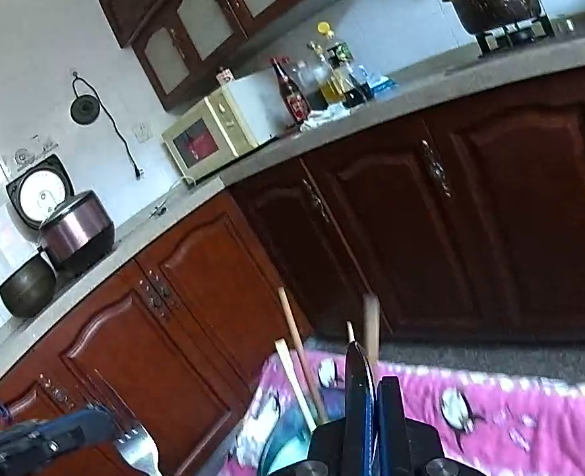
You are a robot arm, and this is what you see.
the spot at (452, 321)–the fork at (141, 455) distance:
111.3cm
the fork at (141, 455) camera distance:
20.0cm
sensor-to-spot at (215, 417) distance:
130.1cm
shallower of the spot at (553, 257) and the spot at (531, 315):
The spot at (553, 257)
d_depth(the spot at (337, 208), the spot at (496, 208)):
32.2cm
camera range to the spot at (252, 253):
148.5cm
the spot at (496, 208) distance from the spot at (531, 315):
33.7cm
the spot at (452, 321) camera distance:
114.5cm
